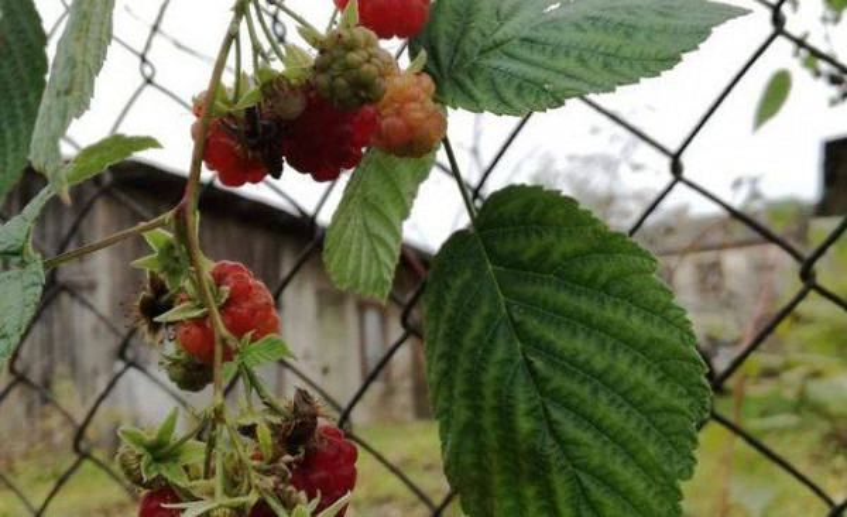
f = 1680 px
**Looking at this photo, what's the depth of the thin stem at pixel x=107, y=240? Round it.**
29 centimetres, roughly.

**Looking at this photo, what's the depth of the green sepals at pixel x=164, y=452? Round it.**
29 centimetres, roughly.

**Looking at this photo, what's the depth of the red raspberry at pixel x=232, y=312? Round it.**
30 centimetres, roughly.

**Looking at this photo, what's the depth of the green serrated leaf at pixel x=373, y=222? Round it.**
37 centimetres, roughly.

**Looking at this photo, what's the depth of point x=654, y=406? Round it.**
32 centimetres, roughly.

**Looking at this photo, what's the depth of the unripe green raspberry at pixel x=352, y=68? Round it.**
29 centimetres, roughly.

